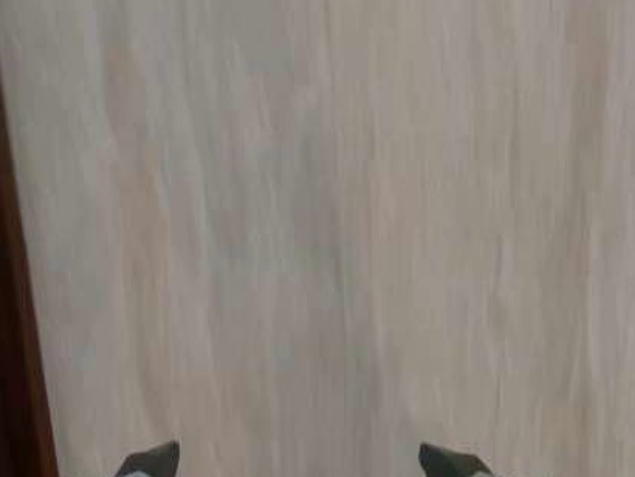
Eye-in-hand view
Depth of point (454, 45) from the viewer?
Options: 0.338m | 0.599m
0.338m

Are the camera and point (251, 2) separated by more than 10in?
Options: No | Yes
Yes

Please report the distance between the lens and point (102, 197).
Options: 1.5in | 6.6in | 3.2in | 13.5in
13.5in

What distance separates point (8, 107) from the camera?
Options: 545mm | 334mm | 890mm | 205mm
334mm

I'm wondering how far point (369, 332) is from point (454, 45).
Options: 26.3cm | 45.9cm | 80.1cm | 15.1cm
15.1cm

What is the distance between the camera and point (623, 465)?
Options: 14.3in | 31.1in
14.3in

